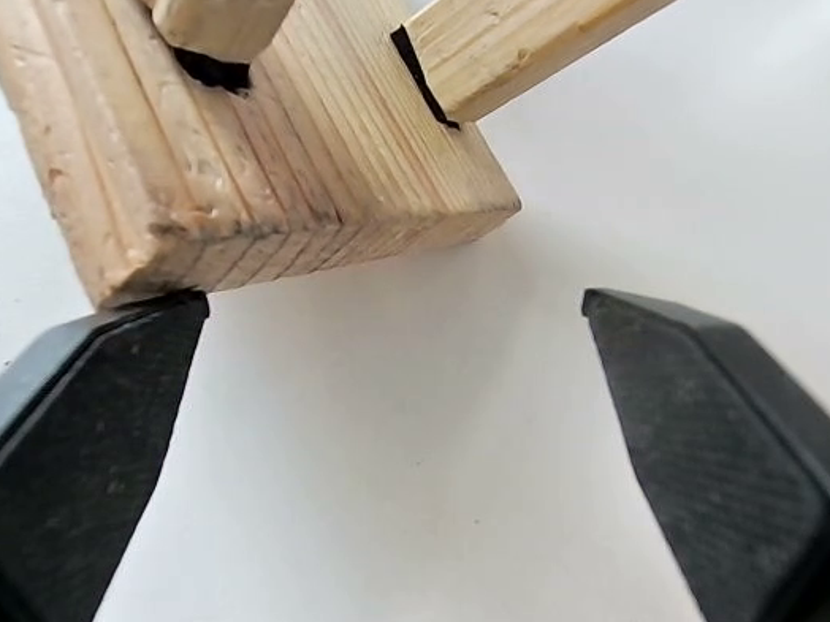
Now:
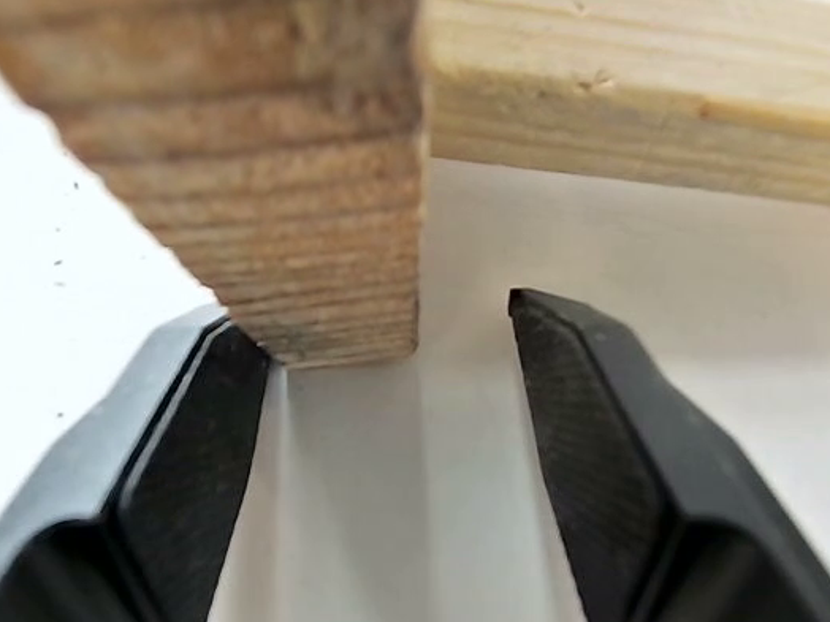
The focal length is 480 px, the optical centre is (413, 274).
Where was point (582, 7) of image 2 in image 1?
moved
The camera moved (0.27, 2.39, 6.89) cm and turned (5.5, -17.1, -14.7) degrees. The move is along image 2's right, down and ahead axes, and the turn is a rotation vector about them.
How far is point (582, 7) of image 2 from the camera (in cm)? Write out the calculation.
In image 1: it moved, so can't triangulate
Estimated depth ~ 9.0 cm
